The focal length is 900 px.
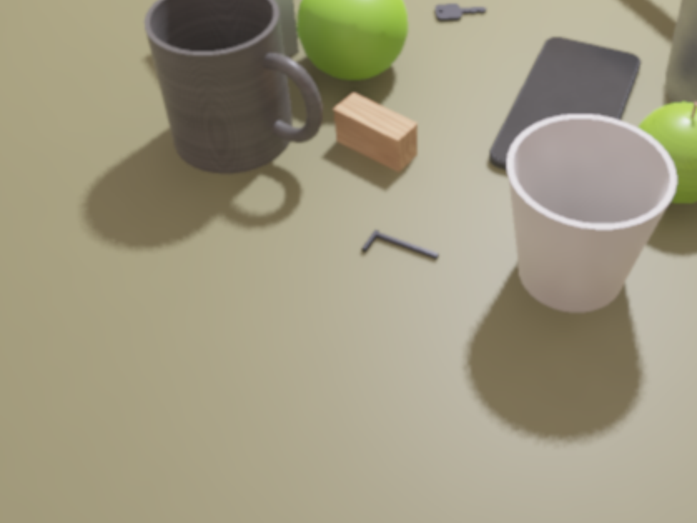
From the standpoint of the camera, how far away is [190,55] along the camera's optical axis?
525 mm

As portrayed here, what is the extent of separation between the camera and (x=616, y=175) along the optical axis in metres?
0.501

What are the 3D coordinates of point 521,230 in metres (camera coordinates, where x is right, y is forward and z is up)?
(0.093, 0.475, 0.016)

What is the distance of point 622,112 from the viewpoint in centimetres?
60.7

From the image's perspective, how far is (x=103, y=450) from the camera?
46.3cm

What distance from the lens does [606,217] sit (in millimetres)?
520

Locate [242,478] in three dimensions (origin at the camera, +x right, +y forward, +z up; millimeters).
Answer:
(-51, 448, -105)

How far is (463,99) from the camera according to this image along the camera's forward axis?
24.98 inches

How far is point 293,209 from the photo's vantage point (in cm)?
56.9

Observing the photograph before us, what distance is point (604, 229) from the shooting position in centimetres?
43.2

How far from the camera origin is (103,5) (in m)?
0.732
